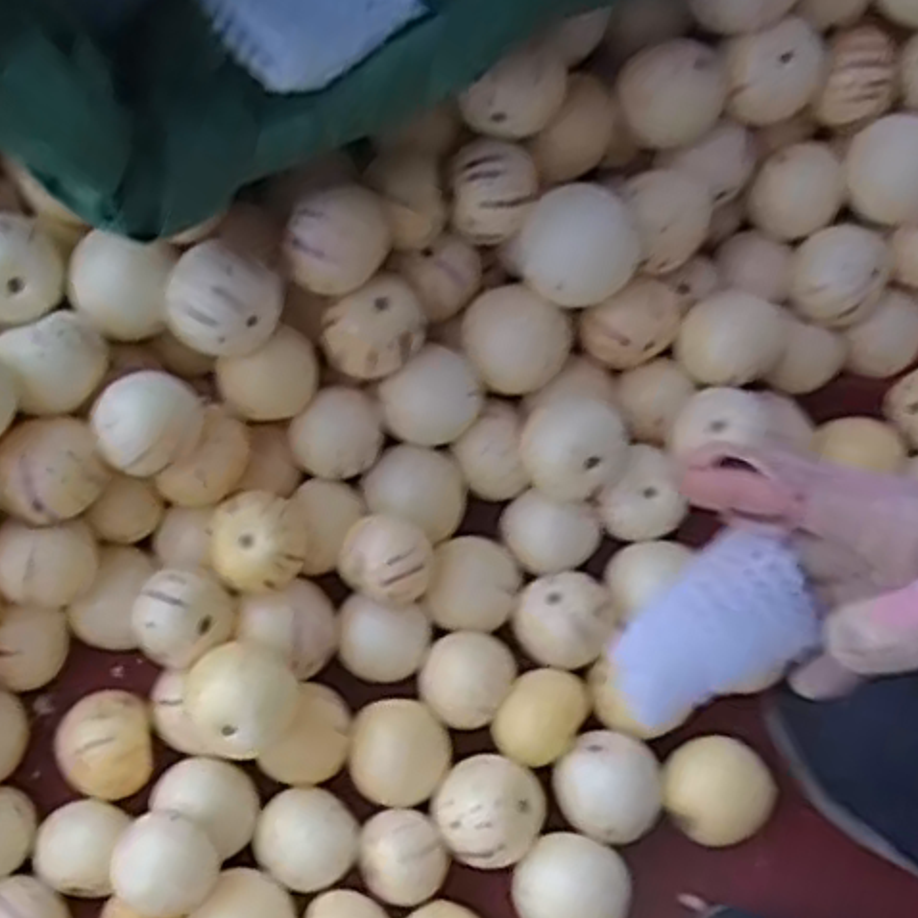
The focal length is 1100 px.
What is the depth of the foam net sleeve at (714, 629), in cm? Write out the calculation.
Endpoints: (621, 703), (800, 561)
Actual size ≈ 8.2 cm
Size in pixels = √((800 - 621)² + (703 - 561)²) = 228 px
Distance = focal length · actual size / size in pixels = 1100 · 8.2 / 228 = 39.6 cm
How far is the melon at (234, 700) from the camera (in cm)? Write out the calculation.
Endpoints: (241, 640), (241, 760)
Actual size ≈ 5.5 cm
Size in pixels = 760 - 640 = 120 px
Distance = focal length · actual size / size in pixels = 1100 · 5.5 / 120 = 50.4 cm
